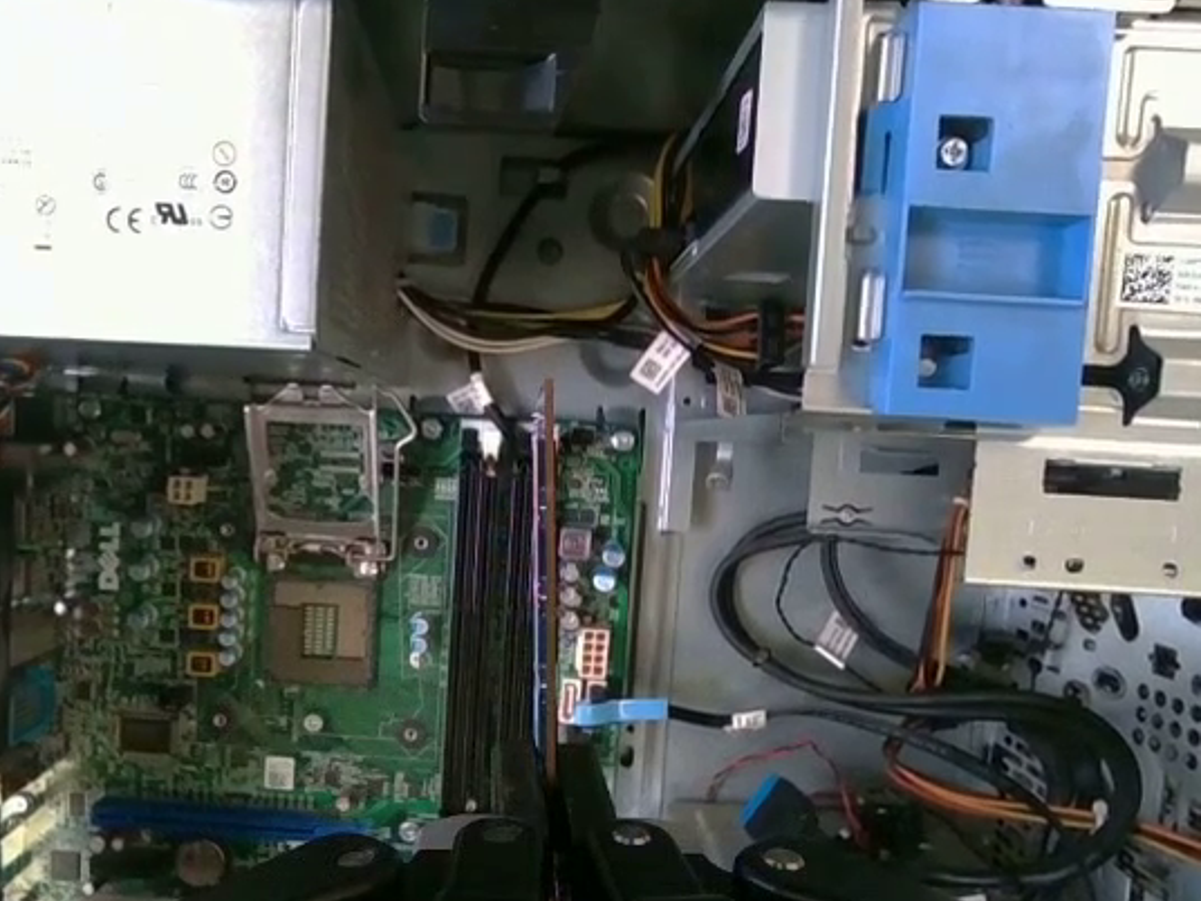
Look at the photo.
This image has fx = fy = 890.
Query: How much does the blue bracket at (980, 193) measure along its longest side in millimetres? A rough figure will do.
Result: 81 mm
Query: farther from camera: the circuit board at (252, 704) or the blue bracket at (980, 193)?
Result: the circuit board
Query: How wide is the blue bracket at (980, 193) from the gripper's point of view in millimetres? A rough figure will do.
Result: 45 mm
